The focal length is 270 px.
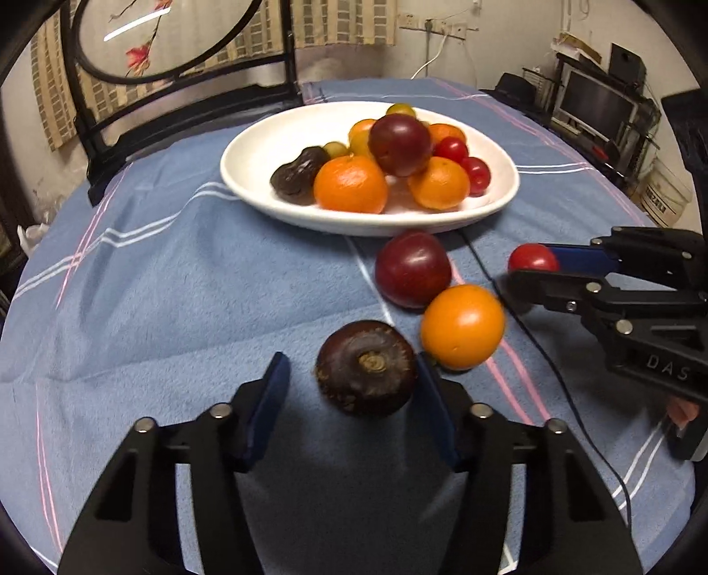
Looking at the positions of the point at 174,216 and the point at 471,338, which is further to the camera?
the point at 174,216

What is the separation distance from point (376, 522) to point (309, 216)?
14.4cm

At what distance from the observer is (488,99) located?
417 millimetres

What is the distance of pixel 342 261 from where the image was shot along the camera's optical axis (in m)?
0.159

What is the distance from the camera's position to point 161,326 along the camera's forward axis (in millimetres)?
131

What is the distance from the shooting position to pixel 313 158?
0.162 meters

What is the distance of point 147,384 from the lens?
109 millimetres

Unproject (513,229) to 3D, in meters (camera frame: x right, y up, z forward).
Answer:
(0.124, 0.047, 0.176)

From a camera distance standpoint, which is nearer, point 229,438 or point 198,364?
point 229,438

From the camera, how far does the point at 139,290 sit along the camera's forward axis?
0.474 ft

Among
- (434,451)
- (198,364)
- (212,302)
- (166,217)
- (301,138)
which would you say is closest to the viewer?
(434,451)

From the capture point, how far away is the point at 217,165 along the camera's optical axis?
251 mm

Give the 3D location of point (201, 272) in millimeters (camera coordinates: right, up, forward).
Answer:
(-93, 12, 152)

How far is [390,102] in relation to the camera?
386 mm

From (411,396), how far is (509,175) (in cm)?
18.5

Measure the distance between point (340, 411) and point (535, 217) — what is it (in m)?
0.219

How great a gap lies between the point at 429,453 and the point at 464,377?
0.040 m

